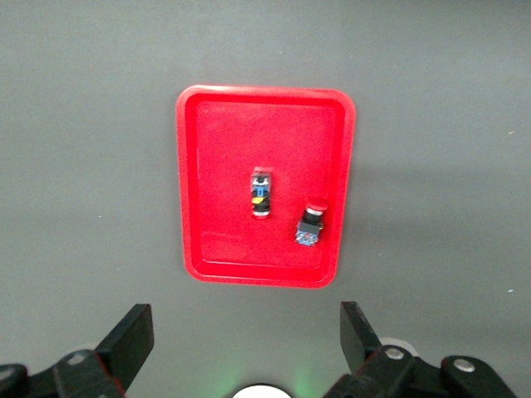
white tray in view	No
